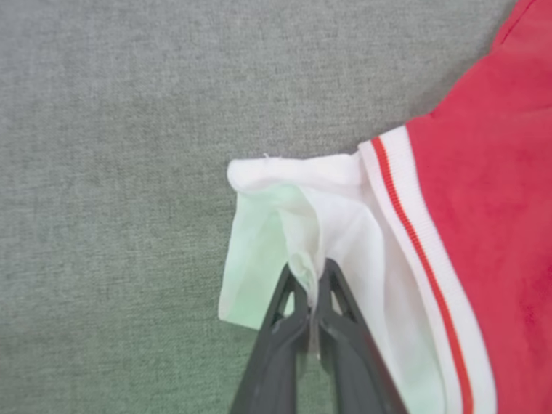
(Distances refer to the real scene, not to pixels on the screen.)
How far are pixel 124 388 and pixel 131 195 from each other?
0.07m

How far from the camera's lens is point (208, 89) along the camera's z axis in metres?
0.15

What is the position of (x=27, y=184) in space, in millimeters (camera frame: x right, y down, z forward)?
(-93, -8, 141)

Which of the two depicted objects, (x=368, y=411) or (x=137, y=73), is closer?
(x=368, y=411)

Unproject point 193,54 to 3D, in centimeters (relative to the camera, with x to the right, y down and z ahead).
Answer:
(-3.4, -6.4, 15.4)

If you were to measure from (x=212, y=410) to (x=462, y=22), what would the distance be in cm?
18.7

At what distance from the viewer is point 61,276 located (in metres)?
0.13

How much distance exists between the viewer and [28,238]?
0.14 metres

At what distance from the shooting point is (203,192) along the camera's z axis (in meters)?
0.14

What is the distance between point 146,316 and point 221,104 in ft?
0.28

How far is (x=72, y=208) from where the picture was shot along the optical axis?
0.14 metres

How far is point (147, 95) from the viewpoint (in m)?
0.15

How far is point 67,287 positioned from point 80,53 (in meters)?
0.10

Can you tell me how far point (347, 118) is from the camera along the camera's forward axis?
0.14m

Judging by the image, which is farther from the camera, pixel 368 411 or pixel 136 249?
pixel 136 249

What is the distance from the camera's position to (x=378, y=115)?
0.466ft

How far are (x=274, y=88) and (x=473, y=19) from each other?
0.10m

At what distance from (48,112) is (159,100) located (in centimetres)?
4.4

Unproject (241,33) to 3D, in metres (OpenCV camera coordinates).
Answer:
(-0.015, -0.075, 0.156)

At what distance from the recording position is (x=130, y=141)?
5.66 inches
